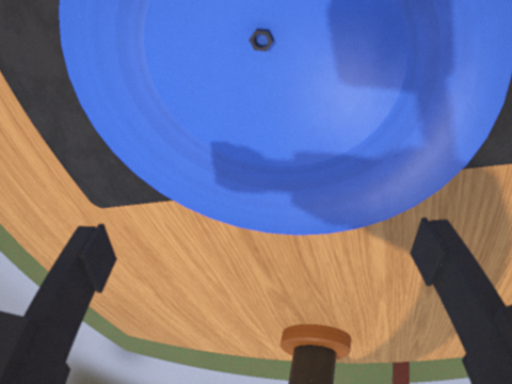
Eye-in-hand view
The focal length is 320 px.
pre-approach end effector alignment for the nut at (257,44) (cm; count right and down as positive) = -0.1, -5.1
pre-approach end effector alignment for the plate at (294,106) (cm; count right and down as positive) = 1.7, -1.9
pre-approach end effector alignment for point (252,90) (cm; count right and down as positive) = -0.4, -2.7
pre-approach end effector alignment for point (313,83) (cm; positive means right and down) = 2.5, -3.2
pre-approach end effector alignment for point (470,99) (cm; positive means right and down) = 9.7, -3.6
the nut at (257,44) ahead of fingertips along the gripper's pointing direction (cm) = 7.6
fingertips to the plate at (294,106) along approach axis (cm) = 8.2
